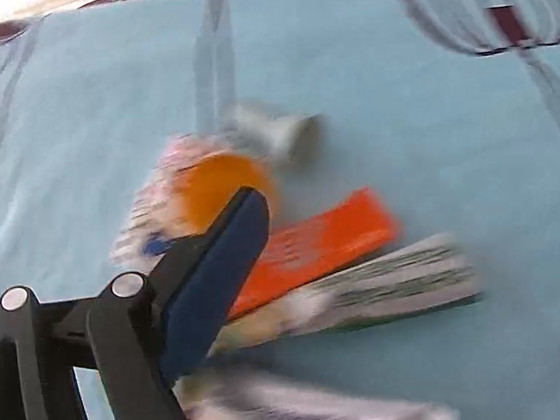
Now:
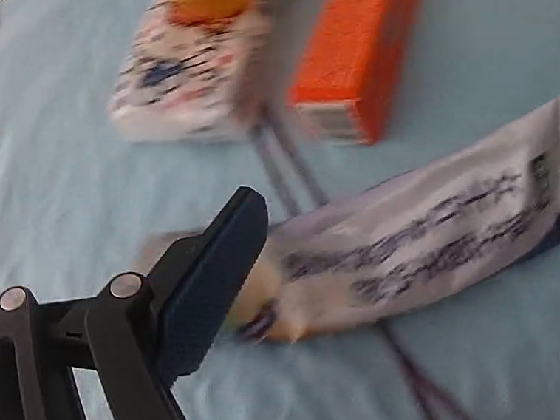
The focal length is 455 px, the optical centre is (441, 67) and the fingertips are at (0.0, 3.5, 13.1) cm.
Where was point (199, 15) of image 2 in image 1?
[199, 196]
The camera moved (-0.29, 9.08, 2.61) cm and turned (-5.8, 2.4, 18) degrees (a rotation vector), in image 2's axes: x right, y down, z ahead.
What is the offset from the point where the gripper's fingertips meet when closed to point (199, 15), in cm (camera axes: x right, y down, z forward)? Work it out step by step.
Same point in image 1: (199, 196)
Lens distortion: too large to triangulate
Estimated depth ≈ 16.1 cm
Right of the camera ≈ -9.6 cm
Down from the camera ≈ -2.1 cm
Offset = (right, down, depth) − fingertips = (-9.6, -2.1, 16.1) − (0.0, 3.5, 13.1) = (-9.6, -5.6, 3.0) cm
Between the fingers? no
